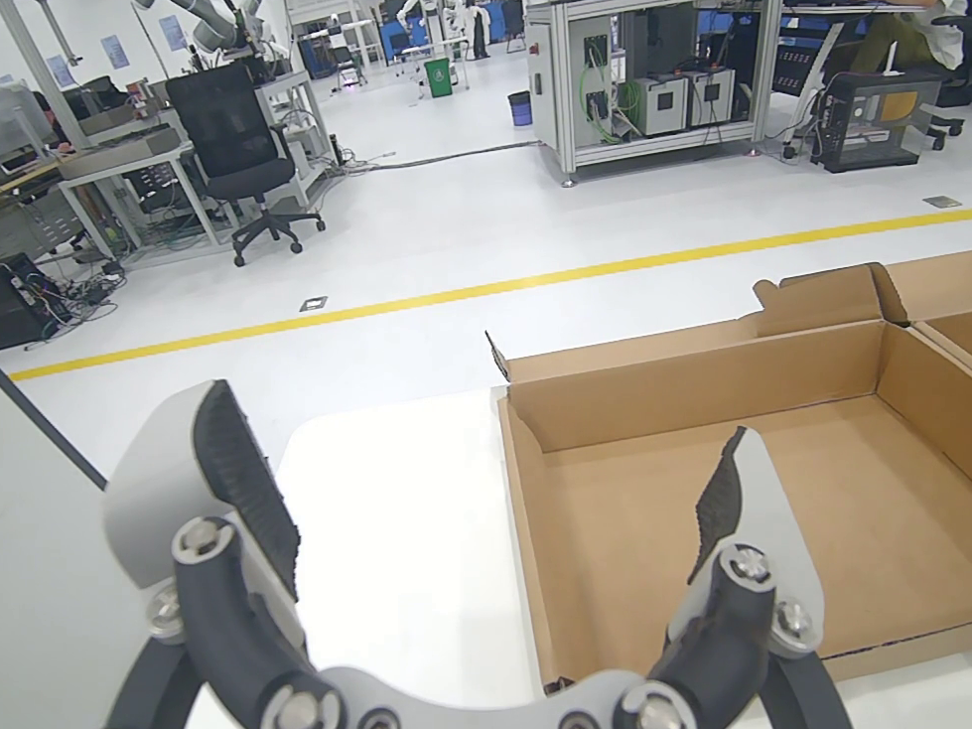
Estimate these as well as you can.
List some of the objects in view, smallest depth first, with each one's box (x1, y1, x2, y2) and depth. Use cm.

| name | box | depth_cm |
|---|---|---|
| white desk | [782, 1, 924, 149] | 241.1 |
| black office chair | [167, 64, 326, 266] | 291.0 |
| blue bin | [508, 91, 532, 127] | 408.7 |
| green bin | [425, 58, 453, 97] | 554.3 |
| white desk | [399, 37, 470, 98] | 582.5 |

